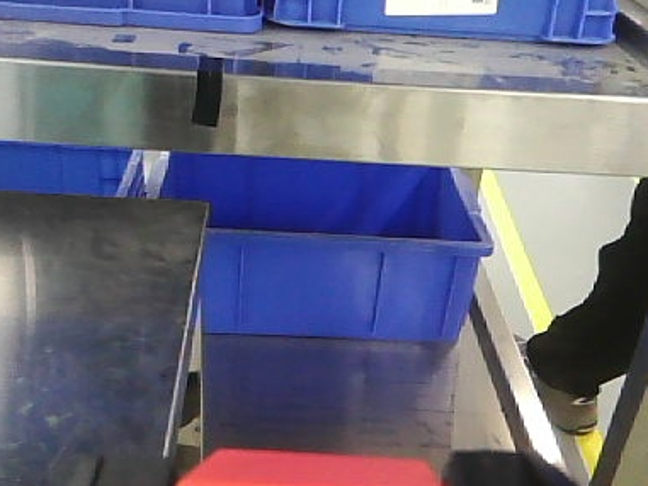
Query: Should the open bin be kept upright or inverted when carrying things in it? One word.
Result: Upright
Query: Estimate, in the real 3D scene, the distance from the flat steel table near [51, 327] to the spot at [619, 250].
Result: 1142mm
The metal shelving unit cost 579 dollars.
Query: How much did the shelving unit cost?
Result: 579 dollars
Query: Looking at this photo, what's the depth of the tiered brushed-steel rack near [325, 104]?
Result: 579mm
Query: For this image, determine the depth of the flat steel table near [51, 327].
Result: 476mm
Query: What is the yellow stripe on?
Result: The yellow stripe is on the grey floor.
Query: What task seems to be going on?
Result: Handling storage bins on metal shelving
